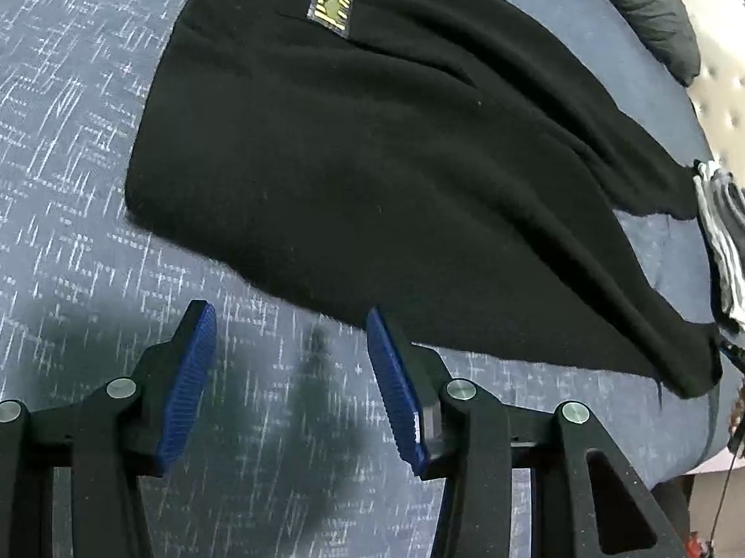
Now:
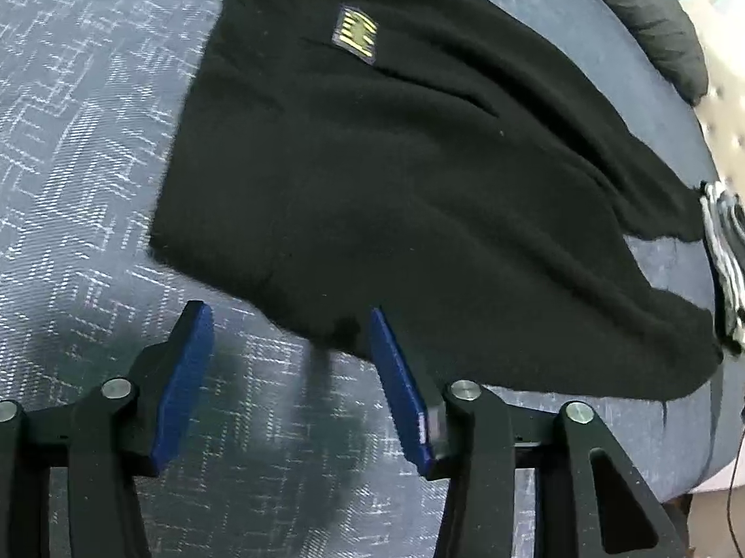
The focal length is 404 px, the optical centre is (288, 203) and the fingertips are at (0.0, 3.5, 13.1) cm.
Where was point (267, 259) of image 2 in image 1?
[242, 222]
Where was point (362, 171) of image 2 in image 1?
[335, 139]
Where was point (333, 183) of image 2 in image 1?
[306, 150]
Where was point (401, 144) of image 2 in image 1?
[377, 112]
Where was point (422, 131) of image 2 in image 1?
[398, 100]
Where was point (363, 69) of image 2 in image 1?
[338, 42]
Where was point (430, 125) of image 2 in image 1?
[406, 95]
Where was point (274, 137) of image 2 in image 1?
[248, 107]
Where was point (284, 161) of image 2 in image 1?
[258, 129]
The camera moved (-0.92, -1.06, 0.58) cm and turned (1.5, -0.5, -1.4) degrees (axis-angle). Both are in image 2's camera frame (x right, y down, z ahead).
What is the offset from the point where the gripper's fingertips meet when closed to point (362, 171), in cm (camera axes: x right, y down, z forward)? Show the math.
Same point in image 1: (335, 139)
Lens distortion: small
With the camera's turn undone = (335, 139) rotated by (-1.5, 0.5, 1.4) degrees = (340, 151)
Shift in x = 340 - 362 = -22 px
Pixels from centre = 340 - 288 = 52 px
Depth = (focal length * move right - pixels from centre * move ahead) / shift = (404 * (-0.92) - 52 * 0.58) / (-22) = (-371.68 - 30.16) / (-22) = -401.84 / (-22) = 18.3 cm
Right of the camera = (x - centre x) * depth / focal length = (362 - 288) * 18.3 / 404 = 3.4 cm
Down from the camera = (y - centre y) * depth / focal length = (171 - 203) * 18.3 / 404 = -1.4 cm
From the fingertips = (right, down, depth) - fingertips = (3.4, -1.4, 18.3) - (0.0, 3.5, 13.1) = (3.4, -4.9, 5.2) cm
Between the fingers? no
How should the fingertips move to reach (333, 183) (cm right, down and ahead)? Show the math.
Same point in image 1: (306, 150)
Lens distortion: small
With the camera's turn undone = (306, 150) rotated by (-1.5, 0.5, 1.4) degrees = (311, 161)
Shift in x = 311 - 333 = -22 px
Pixels from centre = 311 - 288 = 23 px
Depth = (focal length * move right - pixels from centre * move ahead) / shift = (404 * (-0.92) - 23 * 0.58) / (-22) = (-371.68 - 13.34) / (-22) = -385.02 / (-22) = 17.5 cm
Right of the camera = (x - centre x) * depth / focal length = (333 - 288) * 17.5 / 404 = 1.9 cm
Down from the camera = (y - centre y) * depth / focal length = (183 - 203) * 17.5 / 404 = -0.9 cm
From the fingertips = (right, down, depth) - fingertips = (1.9, -0.9, 17.5) - (0.0, 3.5, 13.1) = (1.9, -4.4, 4.4) cm
Between the fingers? no
